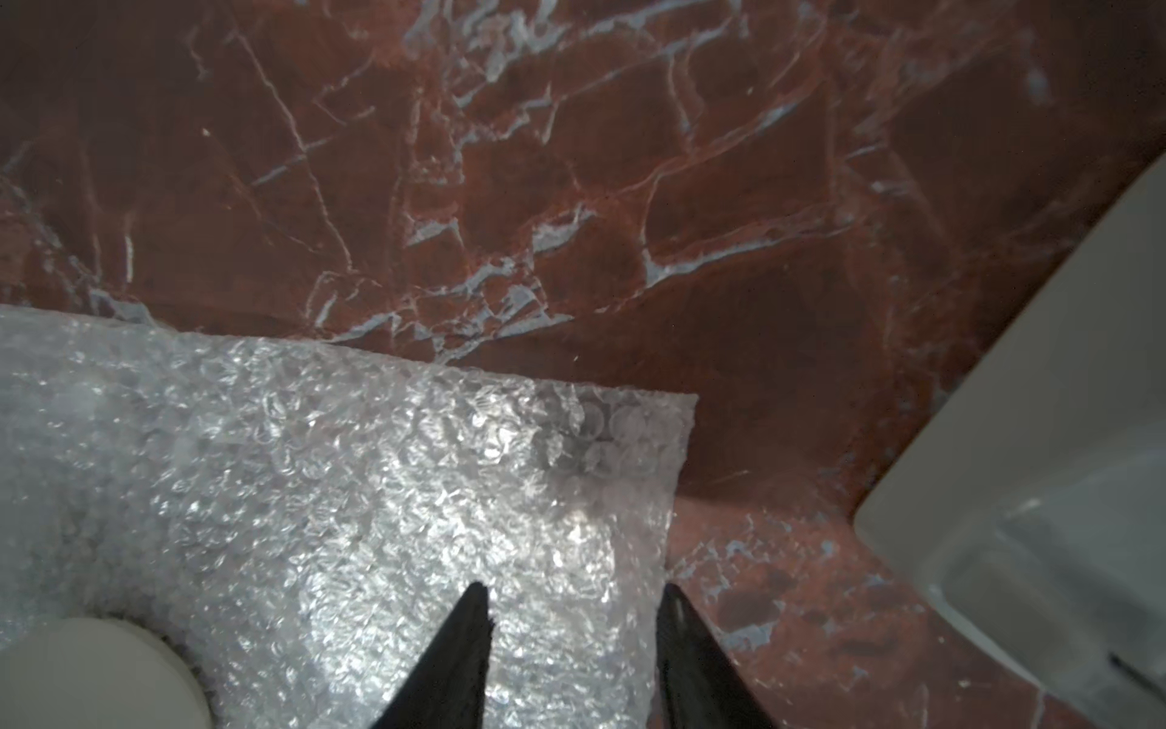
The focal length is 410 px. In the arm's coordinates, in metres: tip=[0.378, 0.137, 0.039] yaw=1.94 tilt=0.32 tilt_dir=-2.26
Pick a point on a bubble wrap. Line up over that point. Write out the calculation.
Bubble wrap: at (269, 497)
Spot straight below the gripper: (587, 527)
Error right in the image: about -0.110 m
Error up in the image: about 0.000 m
Image right, in the arm's axes = (cos(yaw), sin(yaw)) = (cos(1.94), sin(1.94)) = (-0.361, 0.933)
Image up, in the arm's axes = (-sin(yaw), cos(yaw)) = (-0.933, -0.361)
Move = error right * image right + error up * image up = -0.110 * (-0.361, 0.933) + 0.000 * (-0.933, -0.361) = (0.040, -0.103) m
Target = tip + move = (0.378, 0.137) + (0.040, -0.103) = (0.418, 0.034) m
Distance to move = sqrt(0.040^2 + (-0.103)^2) = 0.110 m
Lined up already (within 0.02 m)? 0.110 >= 0.02, so no
